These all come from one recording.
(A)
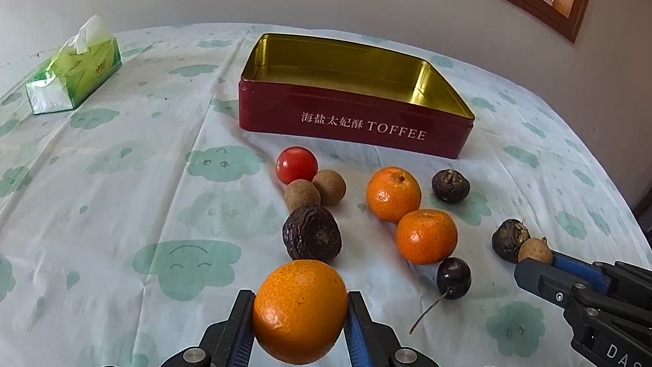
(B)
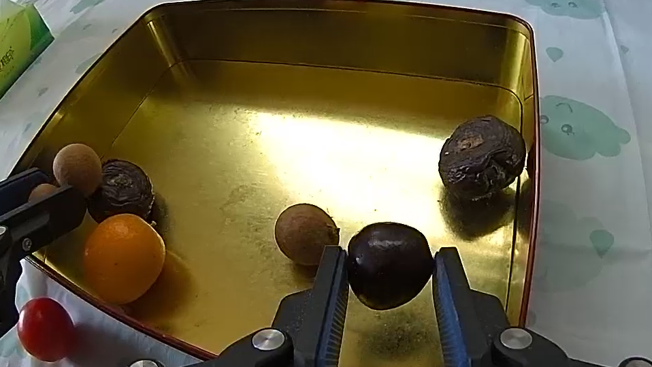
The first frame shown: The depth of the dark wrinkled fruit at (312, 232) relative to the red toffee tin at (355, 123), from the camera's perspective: closer.
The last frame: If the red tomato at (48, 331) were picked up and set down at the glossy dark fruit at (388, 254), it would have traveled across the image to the right.
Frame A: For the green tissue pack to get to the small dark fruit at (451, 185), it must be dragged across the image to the right.
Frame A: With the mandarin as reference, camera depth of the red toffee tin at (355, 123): farther.
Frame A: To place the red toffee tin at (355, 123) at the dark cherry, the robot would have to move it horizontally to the right in the image.
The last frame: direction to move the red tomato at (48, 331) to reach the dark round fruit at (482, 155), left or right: right
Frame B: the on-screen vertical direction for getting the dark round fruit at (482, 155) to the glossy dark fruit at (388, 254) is down
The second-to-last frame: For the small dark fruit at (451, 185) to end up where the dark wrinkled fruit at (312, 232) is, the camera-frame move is 121 millimeters left, 37 millimeters down and 57 millimeters back.
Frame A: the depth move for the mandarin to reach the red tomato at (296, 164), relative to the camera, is farther
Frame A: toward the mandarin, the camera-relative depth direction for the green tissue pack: closer
